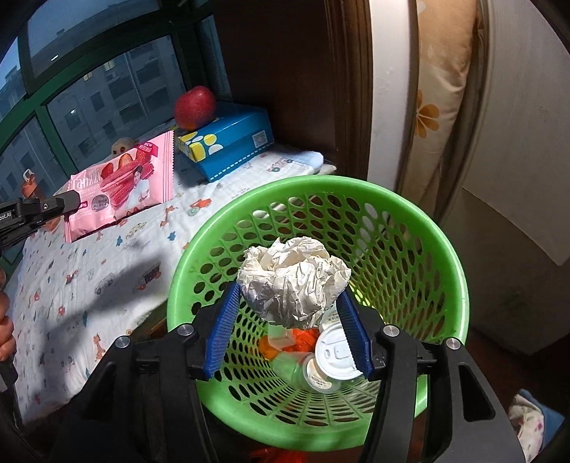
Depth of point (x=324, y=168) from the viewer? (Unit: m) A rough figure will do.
The depth is 0.35 m.
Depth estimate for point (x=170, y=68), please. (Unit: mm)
Depth: 624 mm.
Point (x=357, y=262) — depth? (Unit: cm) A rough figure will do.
The depth is 31 cm.
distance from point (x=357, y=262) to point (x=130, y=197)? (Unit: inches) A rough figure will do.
~12 in
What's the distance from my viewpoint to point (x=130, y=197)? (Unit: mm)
It's 147 mm away.
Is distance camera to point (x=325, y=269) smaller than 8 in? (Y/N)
Y
